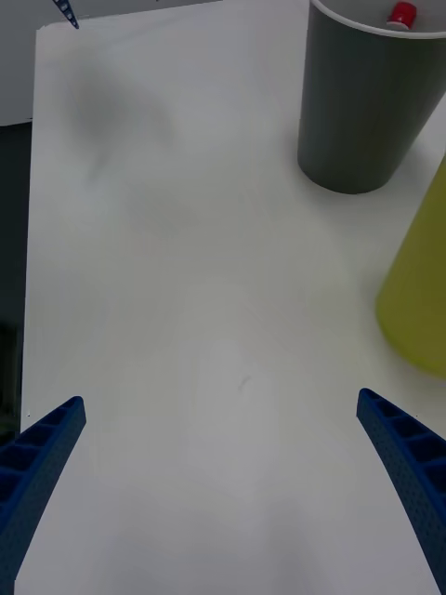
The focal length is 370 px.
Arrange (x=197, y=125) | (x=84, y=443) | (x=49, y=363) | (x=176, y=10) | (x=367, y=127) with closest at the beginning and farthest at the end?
(x=84, y=443), (x=49, y=363), (x=367, y=127), (x=197, y=125), (x=176, y=10)

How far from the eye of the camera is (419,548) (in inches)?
12.79

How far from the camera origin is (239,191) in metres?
0.55

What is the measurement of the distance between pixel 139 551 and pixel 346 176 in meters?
0.52

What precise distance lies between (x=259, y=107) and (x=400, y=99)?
1.005 feet

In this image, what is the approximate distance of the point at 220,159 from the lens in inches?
23.18

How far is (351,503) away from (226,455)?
0.13m

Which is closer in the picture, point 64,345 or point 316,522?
point 316,522

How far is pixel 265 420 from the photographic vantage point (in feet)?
1.26

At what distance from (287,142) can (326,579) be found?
0.58 meters

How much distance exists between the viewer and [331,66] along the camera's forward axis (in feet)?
1.35

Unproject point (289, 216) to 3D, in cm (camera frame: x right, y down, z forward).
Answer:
(10.1, -12.1, 52.6)

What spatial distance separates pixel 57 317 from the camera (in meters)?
0.44

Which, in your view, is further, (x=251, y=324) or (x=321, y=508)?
(x=251, y=324)

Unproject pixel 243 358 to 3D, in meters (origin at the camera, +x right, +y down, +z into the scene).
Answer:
(0.028, 0.066, 0.419)

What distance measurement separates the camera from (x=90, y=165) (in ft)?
1.89

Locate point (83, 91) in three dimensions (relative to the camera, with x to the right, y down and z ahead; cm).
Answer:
(-25.4, -39.1, 67.6)

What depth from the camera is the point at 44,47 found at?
0.74 meters

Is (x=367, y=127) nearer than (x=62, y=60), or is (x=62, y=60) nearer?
(x=367, y=127)

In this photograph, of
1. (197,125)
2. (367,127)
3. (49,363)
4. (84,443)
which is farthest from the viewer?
(197,125)

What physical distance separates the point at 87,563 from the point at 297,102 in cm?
73.1

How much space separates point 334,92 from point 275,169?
156mm

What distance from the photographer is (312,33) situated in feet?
1.35
